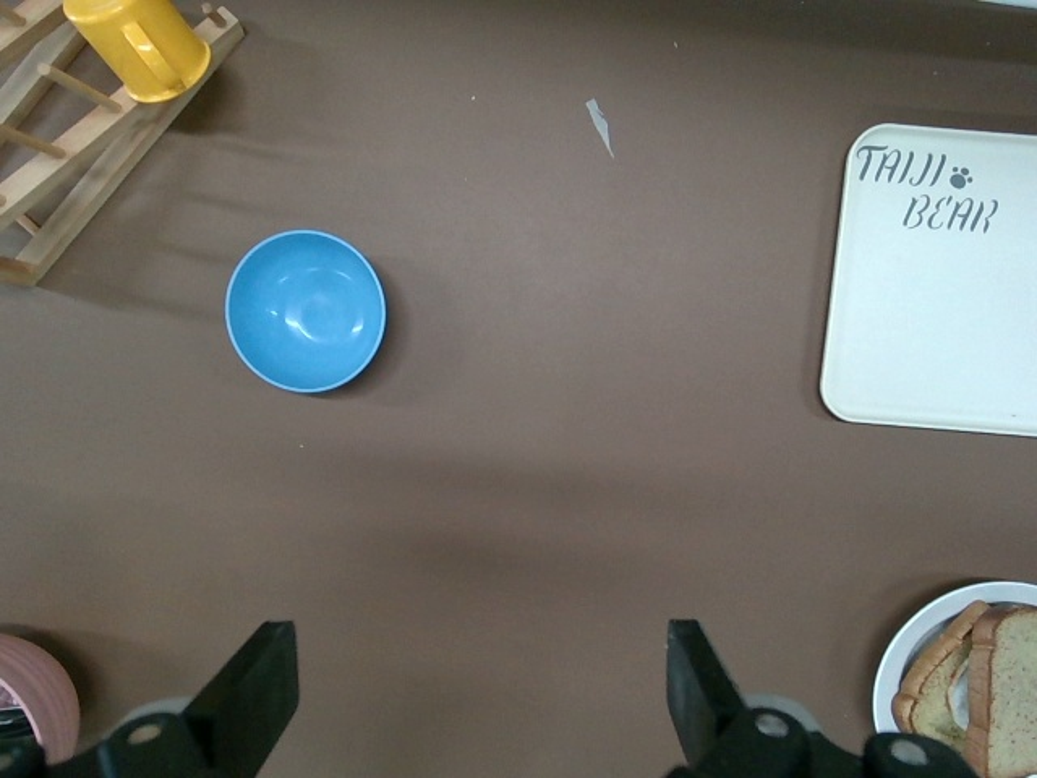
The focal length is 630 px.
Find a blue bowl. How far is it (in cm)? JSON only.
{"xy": [303, 292], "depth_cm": 55.1}
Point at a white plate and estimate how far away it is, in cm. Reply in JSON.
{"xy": [930, 339], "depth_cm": 56.7}
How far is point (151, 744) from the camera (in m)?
0.100
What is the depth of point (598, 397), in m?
0.574
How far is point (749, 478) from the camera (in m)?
0.578
